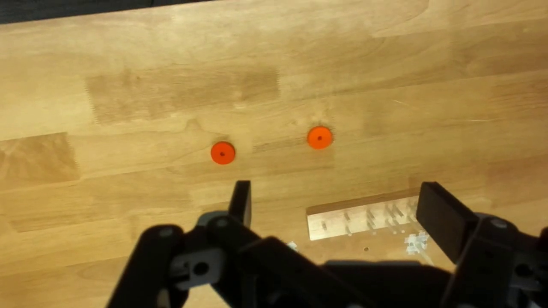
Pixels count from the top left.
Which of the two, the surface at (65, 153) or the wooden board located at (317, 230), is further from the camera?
Of the surface at (65, 153) and the wooden board located at (317, 230), the one farther from the camera is the wooden board located at (317, 230).
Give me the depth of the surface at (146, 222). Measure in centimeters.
The surface at (146, 222) sits 53.4 centimeters from the camera.
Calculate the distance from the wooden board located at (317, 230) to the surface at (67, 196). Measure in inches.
The wooden board located at (317, 230) and the surface at (67, 196) sit about 16.5 inches from each other.
